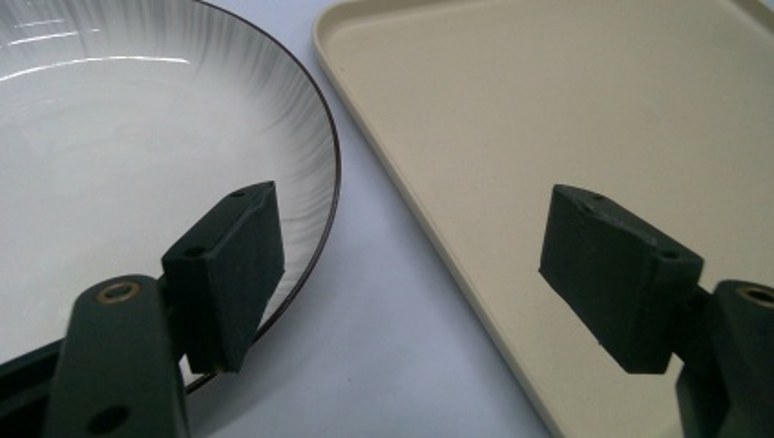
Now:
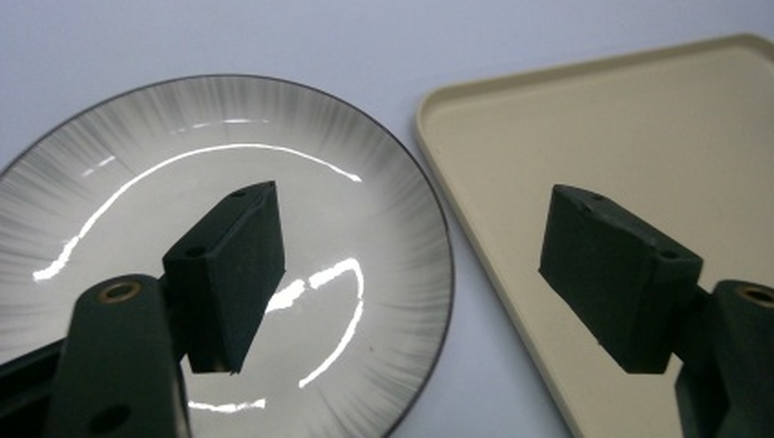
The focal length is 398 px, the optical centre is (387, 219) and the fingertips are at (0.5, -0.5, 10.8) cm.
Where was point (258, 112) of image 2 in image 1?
[120, 25]
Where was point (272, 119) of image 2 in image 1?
[139, 34]
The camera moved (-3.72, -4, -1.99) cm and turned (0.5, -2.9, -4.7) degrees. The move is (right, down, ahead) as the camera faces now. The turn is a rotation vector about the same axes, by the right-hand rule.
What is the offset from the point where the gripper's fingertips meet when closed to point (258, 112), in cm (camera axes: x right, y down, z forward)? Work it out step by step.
Match in image 1: (120, 25)
Lens distortion: small
With the camera's turn undone = (120, 25) rotated by (-0.5, 2.9, 4.7) degrees = (165, 15)
Shift in y = 15 - 112 = -97 px
Pixels from centre = 15 - 219 = -204 px
Depth = (focal length * move down - pixels from centre * move ahead) / shift = (398 * (-4) - (-204) * (-1.99)) / (-97) = (-1592 - 405.96) / (-97) = -1997.96 / (-97) = 20.6 cm
Right of the camera = (x - centre x) * depth / focal length = (258 - 387) * 20.6 / 398 = -6.7 cm
Down from the camera = (y - centre y) * depth / focal length = (112 - 219) * 20.6 / 398 = -5.5 cm
From the fingertips = (right, down, depth) - fingertips = (-6.7, -5.5, 20.6) - (0.5, -0.5, 10.8) = (-7.2, -5.0, 9.8) cm
Between the fingers? no
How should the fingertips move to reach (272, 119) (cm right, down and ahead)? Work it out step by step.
Match in image 1: (139, 34)
Lens distortion: small
With the camera's turn undone = (139, 34) rotated by (-0.5, 2.9, 4.7) degrees = (182, 25)
Shift in y = 25 - 119 = -94 px
Pixels from centre = 25 - 219 = -194 px
Depth = (focal length * move down - pixels from centre * move ahead) / shift = (398 * (-4) - (-194) * (-1.99)) / (-94) = (-1592 - 386.06) / (-94) = -1978.06 / (-94) = 21.0 cm
Right of the camera = (x - centre x) * depth / focal length = (272 - 387) * 21.0 / 398 = -6.1 cm
Down from the camera = (y - centre y) * depth / focal length = (119 - 219) * 21.0 / 398 = -5.3 cm
From the fingertips = (right, down, depth) - fingertips = (-6.1, -5.3, 21.0) - (0.5, -0.5, 10.8) = (-6.6, -4.8, 10.2) cm
Between the fingers? no
